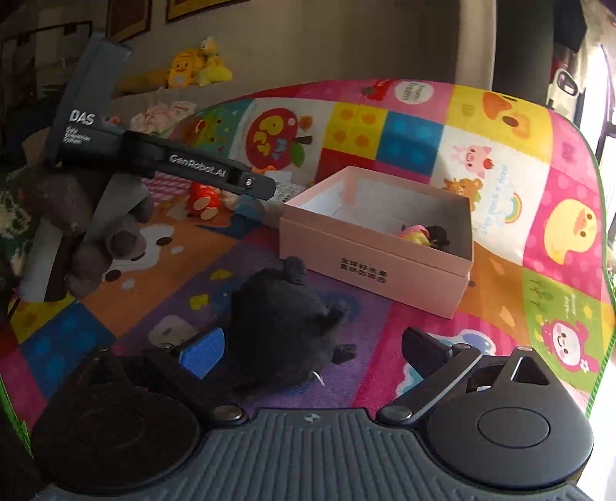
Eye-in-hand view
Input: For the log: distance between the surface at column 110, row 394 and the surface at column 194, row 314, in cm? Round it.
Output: about 21 centimeters
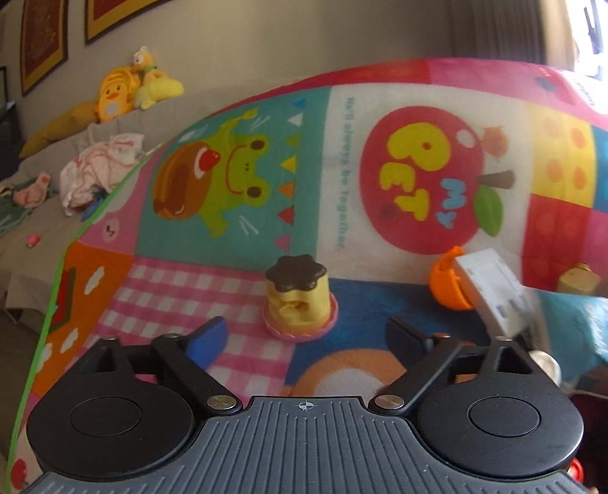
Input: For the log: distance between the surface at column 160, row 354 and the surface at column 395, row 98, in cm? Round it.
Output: about 26 centimeters
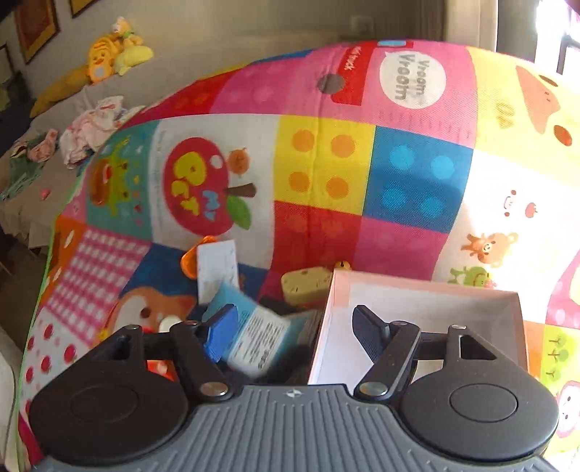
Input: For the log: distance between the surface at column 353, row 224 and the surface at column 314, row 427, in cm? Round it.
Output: about 26 centimeters
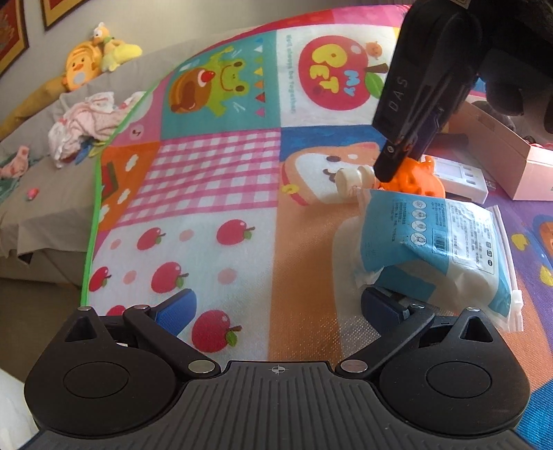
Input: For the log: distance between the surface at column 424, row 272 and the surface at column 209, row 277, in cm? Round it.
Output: about 14 centimeters
